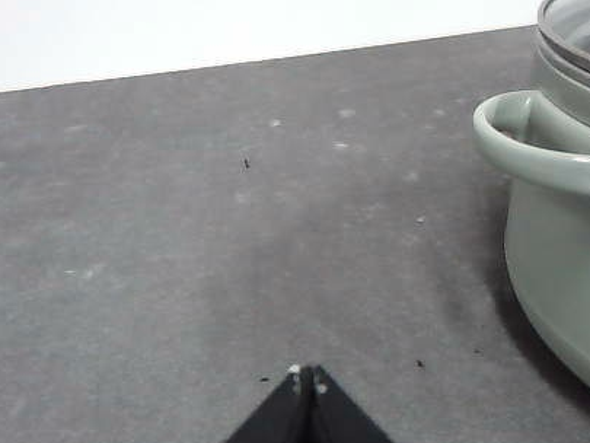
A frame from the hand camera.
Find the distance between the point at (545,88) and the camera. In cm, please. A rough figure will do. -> 25 cm
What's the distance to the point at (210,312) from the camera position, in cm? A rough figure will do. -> 36 cm
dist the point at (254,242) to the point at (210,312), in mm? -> 72 mm
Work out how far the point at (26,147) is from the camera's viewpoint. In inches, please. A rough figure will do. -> 24 in
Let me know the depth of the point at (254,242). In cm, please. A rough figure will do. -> 41 cm
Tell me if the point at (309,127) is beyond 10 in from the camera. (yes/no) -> yes
